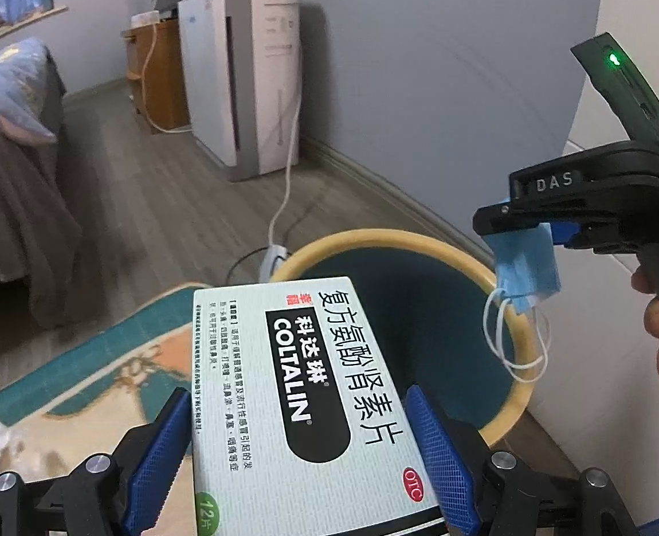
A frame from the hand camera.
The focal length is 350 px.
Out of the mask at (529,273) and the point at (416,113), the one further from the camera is the point at (416,113).
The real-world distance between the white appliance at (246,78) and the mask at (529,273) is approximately 86.5 centimeters.
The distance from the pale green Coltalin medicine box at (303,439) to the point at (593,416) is 52.6 centimeters.
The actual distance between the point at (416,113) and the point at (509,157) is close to 23.7 centimeters.
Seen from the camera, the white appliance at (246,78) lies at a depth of 81.4 centimeters.
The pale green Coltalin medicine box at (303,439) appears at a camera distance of 9.7 centimeters.
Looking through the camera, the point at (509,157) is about 57.6 centimeters away.
